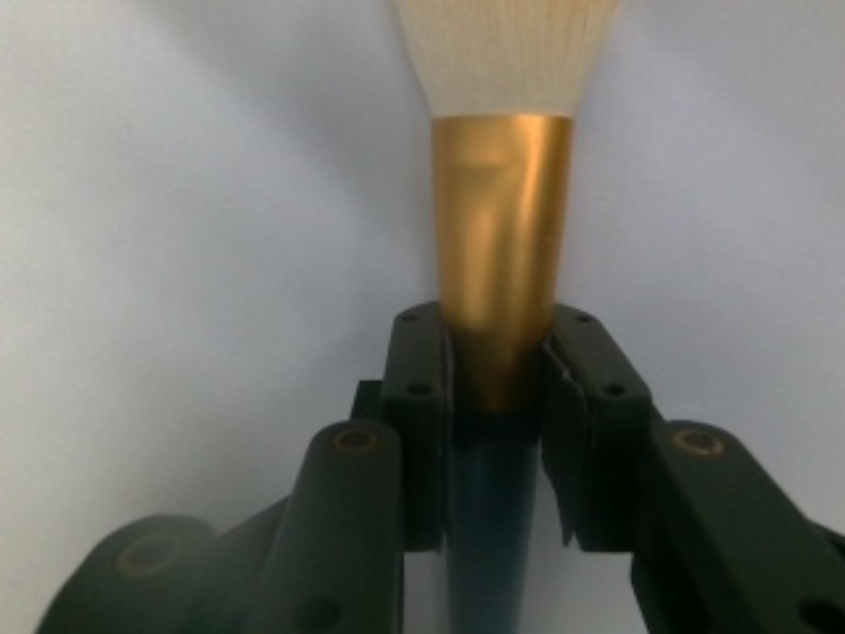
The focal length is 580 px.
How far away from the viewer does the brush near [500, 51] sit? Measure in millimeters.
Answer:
approx. 66 mm
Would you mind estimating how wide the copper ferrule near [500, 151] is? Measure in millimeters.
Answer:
approx. 15 mm
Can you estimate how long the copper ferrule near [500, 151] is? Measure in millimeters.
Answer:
approx. 39 mm
